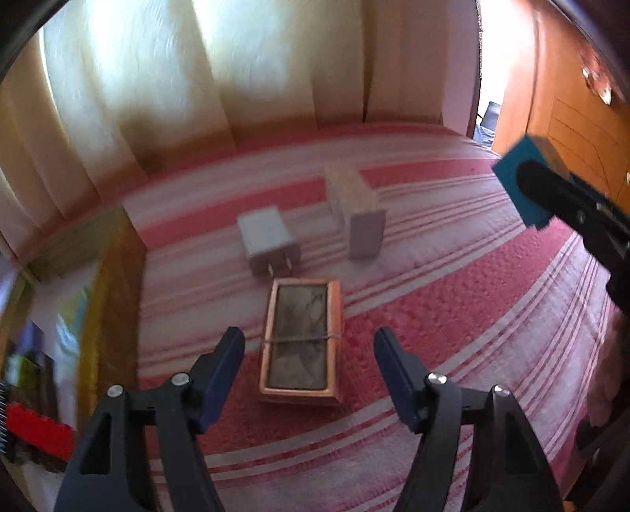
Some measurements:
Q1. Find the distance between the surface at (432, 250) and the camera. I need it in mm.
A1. 176 millimetres

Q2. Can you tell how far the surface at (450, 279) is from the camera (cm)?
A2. 15.7 centimetres

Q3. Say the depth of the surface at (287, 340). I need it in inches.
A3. 4.5 inches

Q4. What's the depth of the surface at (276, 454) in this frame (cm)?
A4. 9.1 centimetres

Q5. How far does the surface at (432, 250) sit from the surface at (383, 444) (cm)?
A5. 14.7 centimetres

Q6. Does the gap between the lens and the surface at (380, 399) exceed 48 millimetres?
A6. yep

